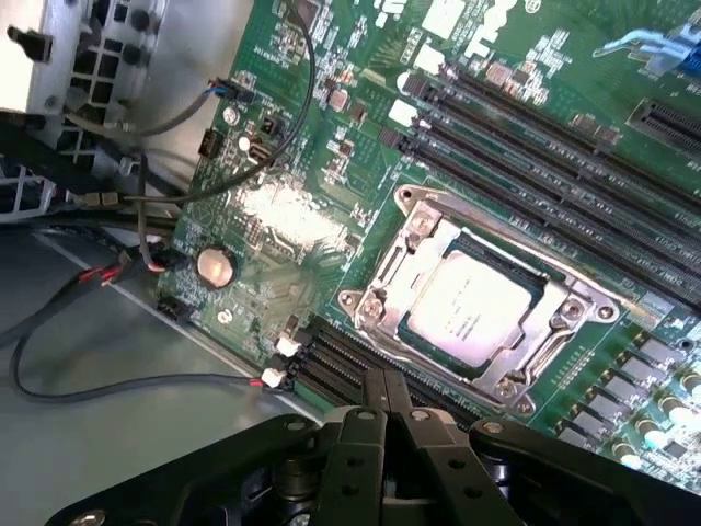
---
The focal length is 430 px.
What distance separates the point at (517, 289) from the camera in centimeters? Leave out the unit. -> 17.6
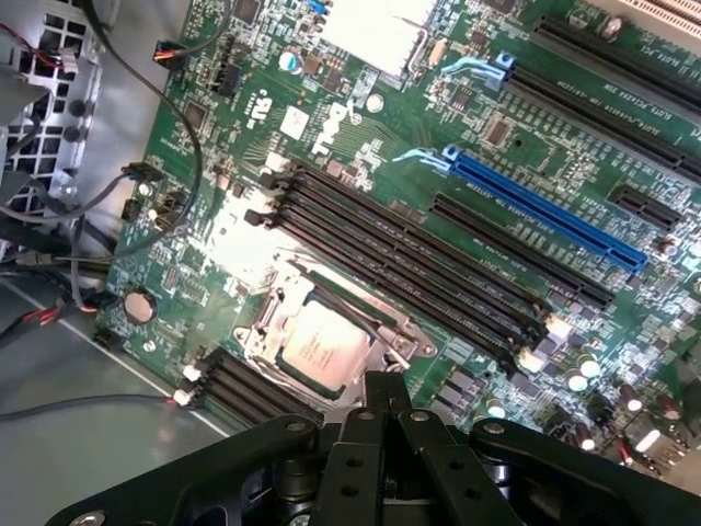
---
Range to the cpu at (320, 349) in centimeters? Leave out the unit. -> 23.5
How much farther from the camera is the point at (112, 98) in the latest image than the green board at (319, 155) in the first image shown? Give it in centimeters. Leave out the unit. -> 6.7
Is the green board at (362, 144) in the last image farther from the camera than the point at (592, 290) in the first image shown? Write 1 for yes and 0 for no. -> 1
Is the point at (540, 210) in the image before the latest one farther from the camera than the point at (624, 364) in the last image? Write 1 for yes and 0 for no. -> 0
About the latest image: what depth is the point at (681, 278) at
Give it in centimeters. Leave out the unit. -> 18.4
